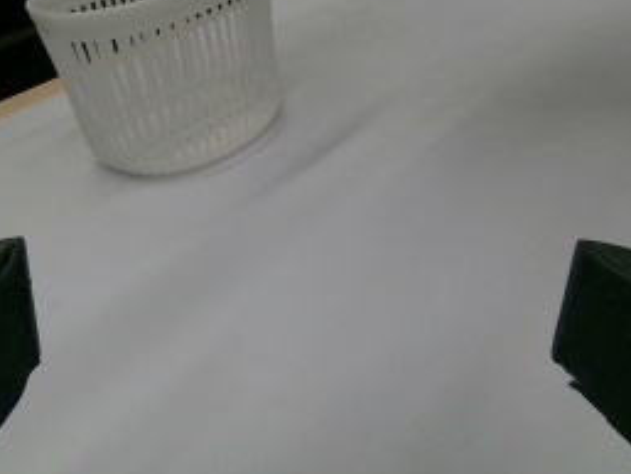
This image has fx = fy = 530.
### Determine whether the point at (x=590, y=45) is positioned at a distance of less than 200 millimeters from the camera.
No.

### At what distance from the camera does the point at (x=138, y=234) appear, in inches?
10.1 inches.

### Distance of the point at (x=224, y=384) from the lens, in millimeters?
185 millimeters.

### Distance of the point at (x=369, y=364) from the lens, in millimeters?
189 millimeters.

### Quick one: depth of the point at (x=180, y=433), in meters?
0.169 meters.

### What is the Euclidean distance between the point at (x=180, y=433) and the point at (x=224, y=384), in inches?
0.9 inches.

